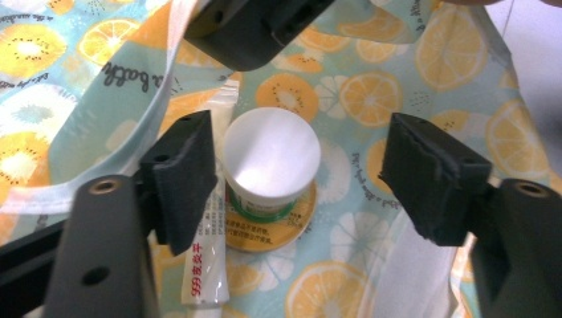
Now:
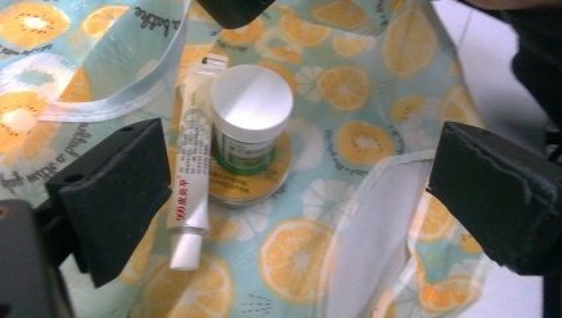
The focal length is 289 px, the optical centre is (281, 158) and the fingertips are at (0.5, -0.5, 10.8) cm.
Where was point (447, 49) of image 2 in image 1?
[499, 57]
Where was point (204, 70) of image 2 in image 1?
[216, 99]
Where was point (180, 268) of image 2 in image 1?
out of view
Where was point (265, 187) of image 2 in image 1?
[289, 234]
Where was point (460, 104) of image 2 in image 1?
[515, 121]
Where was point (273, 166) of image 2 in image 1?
[297, 208]
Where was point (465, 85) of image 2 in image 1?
[522, 99]
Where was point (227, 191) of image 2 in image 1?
[246, 242]
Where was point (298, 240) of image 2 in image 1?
[327, 287]
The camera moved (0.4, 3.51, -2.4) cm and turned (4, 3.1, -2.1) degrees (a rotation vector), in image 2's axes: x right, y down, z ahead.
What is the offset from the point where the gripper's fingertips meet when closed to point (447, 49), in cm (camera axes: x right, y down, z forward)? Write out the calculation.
In image 1: (499, 57)
Lens distortion: small
With the camera's turn undone = (499, 57) rotated by (-4, -3.1, 2.1) degrees = (474, 90)
Parallax in y = 90 − 49 = 41 px
Pixels from centre = 90 − 158 = -68 px
Depth = (focal length × move down − pixels from centre × move ahead) ÷ parallax = (289 × 3.51 − (-68) × (-2.4)) ÷ 41 = (1014.39 − 163.2) ÷ 41 = 851.19 ÷ 41 = 20.8 cm
Right of the camera ≈ 12.2 cm
Down from the camera ≈ -7.9 cm
From the fingertips = (right, down, depth) − fingertips = (12.2, -7.9, 20.8) − (0.5, -0.5, 10.8) = (11.7, -7.4, 10.0) cm
Between the fingers? no
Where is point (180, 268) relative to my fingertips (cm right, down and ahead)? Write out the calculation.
In image 1: out of view, so can't triangulate
Estimated depth ≈ 13.5 cm
Right of the camera = (x − centre x) × depth ÷ focal length = (180 − 281) × 13.5 ÷ 289 = -4.7 cm
Down from the camera = (y − centre y) × depth ÷ focal length = (268 − 158) × 13.5 ÷ 289 = 5.1 cm
From the fingertips = (right, down, depth) − fingertips = (-4.7, 5.1, 13.5) − (0.5, -0.5, 10.8) = (-5.2, 5.6, 2.7) cm
Between the fingers? no
